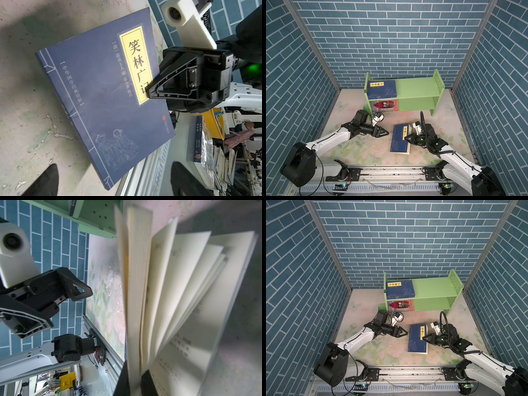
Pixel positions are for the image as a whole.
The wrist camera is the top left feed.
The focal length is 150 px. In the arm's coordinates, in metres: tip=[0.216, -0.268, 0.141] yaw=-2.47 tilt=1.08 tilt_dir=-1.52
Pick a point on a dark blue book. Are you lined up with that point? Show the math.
Dark blue book: pixel (105, 98)
Where the gripper would land if lowered straight down: (32, 156)
Gap right in the image ≈ 0.038 m
Gap up in the image ≈ 0.059 m
Image right, in the arm's axes = (cos(yaw), sin(yaw)) = (cos(-2.47), sin(-2.47)) = (-0.783, -0.622)
Image up, in the arm's axes = (-sin(yaw), cos(yaw)) = (0.622, -0.783)
Move = gap right × image right + gap up × image up = 0.038 × (-0.783, -0.622) + 0.059 × (0.622, -0.783) = (0.007, -0.070) m
New position = tip + move = (0.216, -0.268) + (0.007, -0.070) = (0.223, -0.338) m
Distance to move = √(0.007² + (-0.070)²) = 0.070 m
Lined up (within 0.02 m)? 0.070 ≥ 0.02, so no
